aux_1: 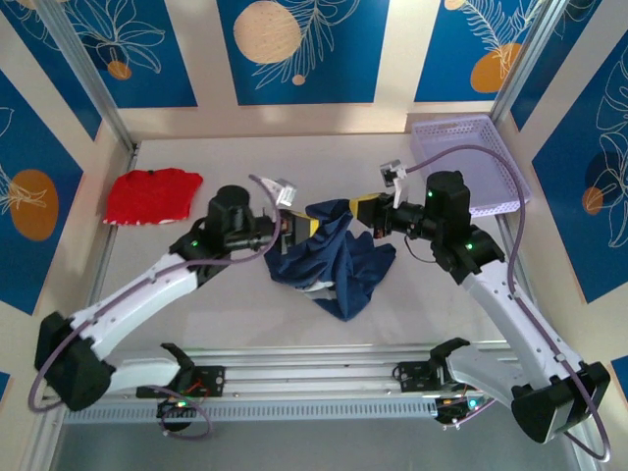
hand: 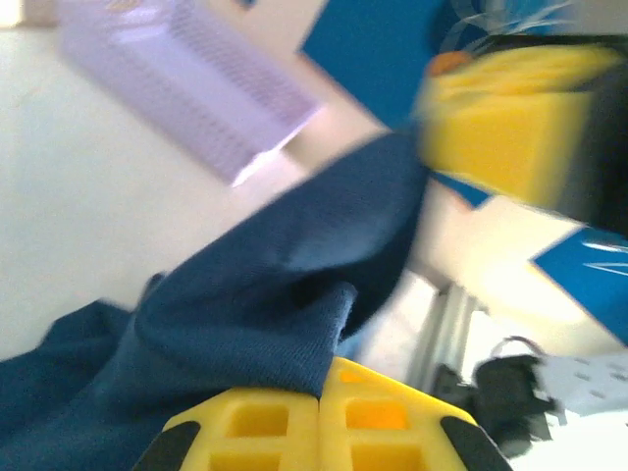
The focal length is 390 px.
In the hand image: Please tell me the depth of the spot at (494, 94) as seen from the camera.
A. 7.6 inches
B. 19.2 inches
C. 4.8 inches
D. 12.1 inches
C. 4.8 inches
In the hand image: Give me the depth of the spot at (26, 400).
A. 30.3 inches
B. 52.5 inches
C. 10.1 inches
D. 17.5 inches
C. 10.1 inches
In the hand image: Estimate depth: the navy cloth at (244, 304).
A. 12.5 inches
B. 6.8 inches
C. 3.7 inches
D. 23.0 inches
C. 3.7 inches
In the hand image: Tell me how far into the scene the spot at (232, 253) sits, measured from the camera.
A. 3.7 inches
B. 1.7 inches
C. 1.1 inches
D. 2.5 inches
A. 3.7 inches
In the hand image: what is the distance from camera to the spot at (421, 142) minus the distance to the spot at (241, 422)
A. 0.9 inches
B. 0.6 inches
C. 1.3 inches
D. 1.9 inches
D. 1.9 inches
